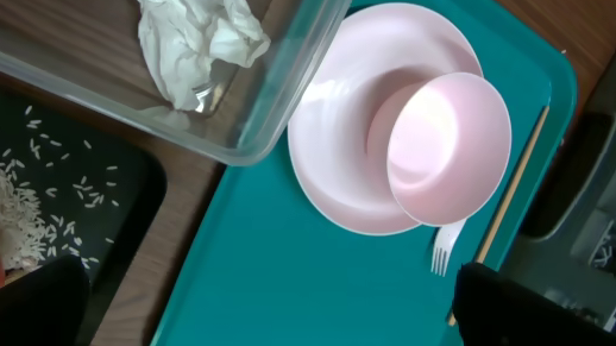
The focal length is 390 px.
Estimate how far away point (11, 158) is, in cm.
24.2
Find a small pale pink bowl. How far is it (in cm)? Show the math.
Position in the image: (450, 146)
Opposite edges: (448, 74), (448, 224)
Size in pixels = 224 - 74 = 150 px
True size ≈ 12.1 cm
Depth = focal length × true size / size in pixels = 390 × 12.1 / 150 = 31.5 cm
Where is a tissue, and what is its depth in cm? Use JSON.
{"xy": [201, 27], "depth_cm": 25.8}
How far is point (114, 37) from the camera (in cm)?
25.4
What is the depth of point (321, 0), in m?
0.206
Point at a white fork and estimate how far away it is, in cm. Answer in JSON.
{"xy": [444, 241], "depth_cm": 36.4}
